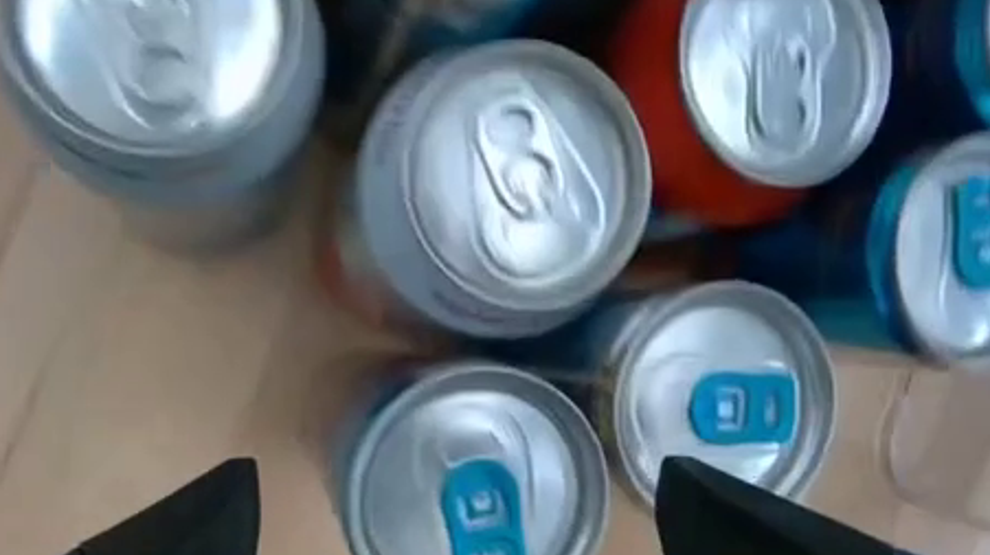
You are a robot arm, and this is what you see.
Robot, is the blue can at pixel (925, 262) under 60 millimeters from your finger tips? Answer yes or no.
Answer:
no
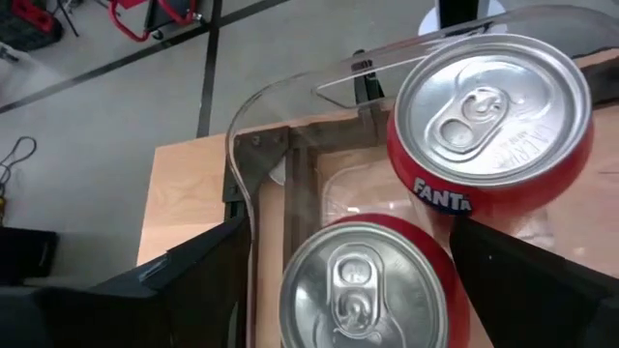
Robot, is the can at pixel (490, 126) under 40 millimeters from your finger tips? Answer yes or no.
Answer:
no
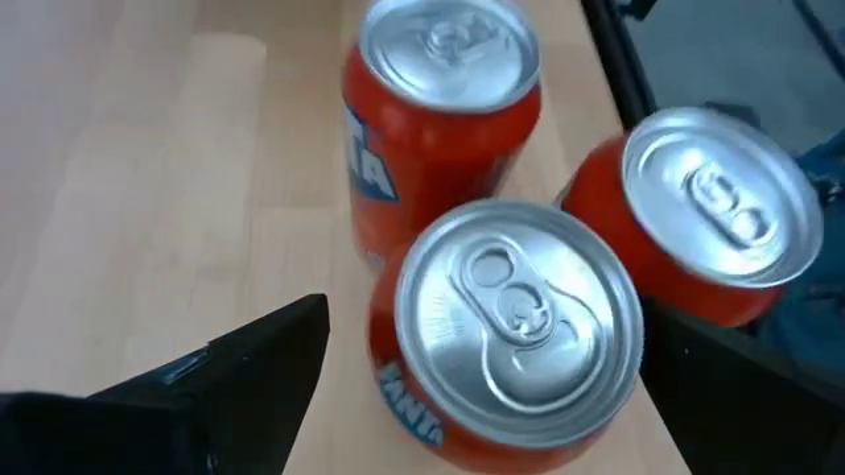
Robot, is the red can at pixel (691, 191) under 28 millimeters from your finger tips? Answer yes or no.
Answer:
no
